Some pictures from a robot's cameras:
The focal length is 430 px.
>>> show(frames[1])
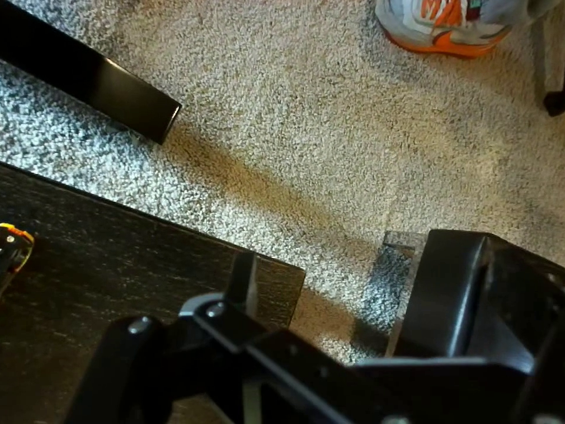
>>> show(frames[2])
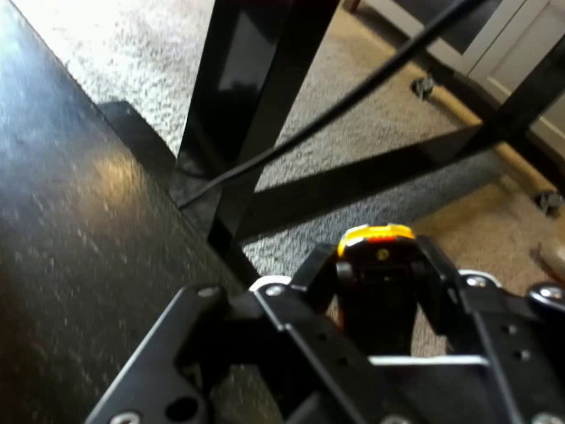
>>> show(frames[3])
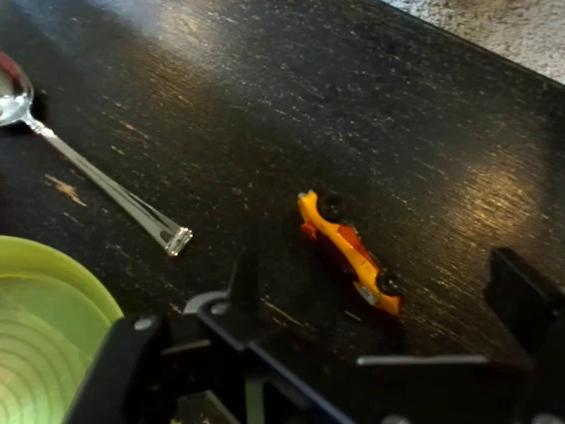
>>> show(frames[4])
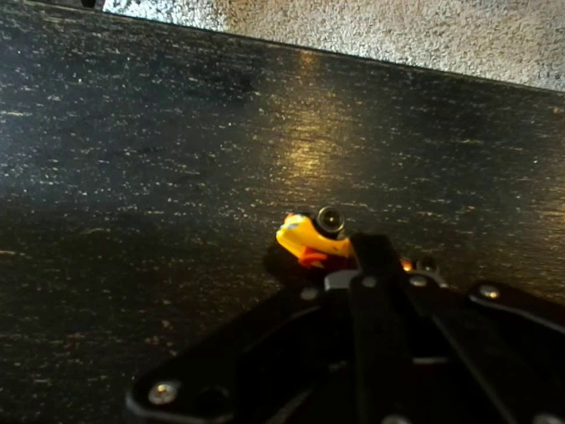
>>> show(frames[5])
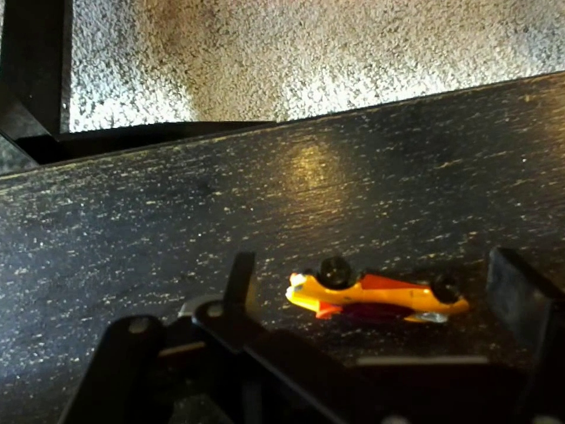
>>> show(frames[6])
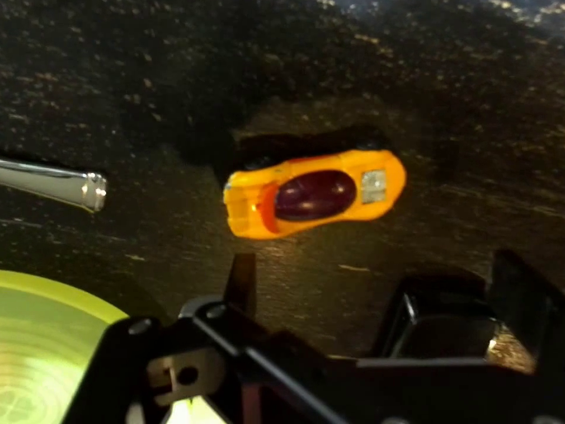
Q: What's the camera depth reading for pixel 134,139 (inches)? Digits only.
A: 6.8
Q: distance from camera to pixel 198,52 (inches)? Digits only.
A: 6.3
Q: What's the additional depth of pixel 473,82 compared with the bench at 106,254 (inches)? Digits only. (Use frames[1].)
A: 25.7
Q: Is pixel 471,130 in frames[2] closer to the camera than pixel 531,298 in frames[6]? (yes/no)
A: No
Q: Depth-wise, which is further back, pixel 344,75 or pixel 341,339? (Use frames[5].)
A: pixel 344,75
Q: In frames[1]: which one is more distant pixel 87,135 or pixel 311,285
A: pixel 311,285
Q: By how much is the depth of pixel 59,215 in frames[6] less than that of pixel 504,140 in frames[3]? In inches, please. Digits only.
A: 2.1
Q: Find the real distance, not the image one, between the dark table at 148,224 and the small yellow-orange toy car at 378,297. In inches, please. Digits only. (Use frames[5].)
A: 4.3
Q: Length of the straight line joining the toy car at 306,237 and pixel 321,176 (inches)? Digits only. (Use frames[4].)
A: 1.4
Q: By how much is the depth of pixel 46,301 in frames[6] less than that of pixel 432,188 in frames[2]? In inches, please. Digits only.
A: 37.1
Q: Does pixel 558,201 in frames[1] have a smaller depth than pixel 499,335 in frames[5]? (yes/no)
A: No
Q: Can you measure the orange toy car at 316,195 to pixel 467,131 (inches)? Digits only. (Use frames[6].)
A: 3.0
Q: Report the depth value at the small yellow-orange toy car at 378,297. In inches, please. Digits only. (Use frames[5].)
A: 6.6
